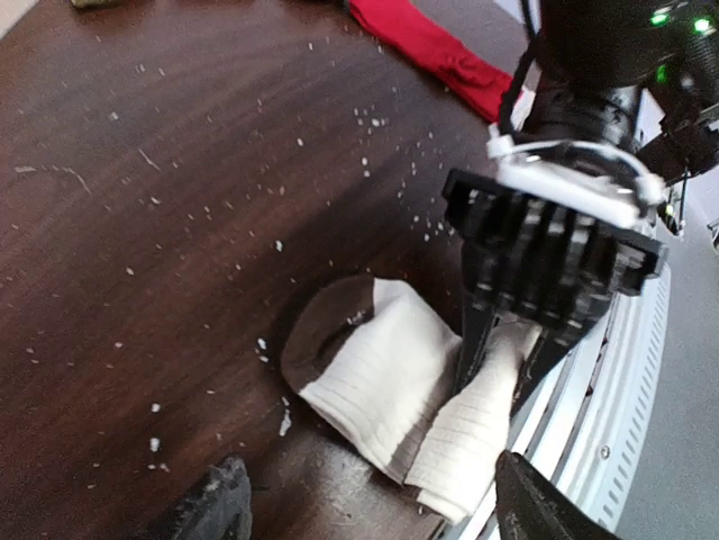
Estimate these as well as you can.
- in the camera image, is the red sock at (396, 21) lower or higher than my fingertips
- higher
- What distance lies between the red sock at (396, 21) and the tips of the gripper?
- around 36.2cm
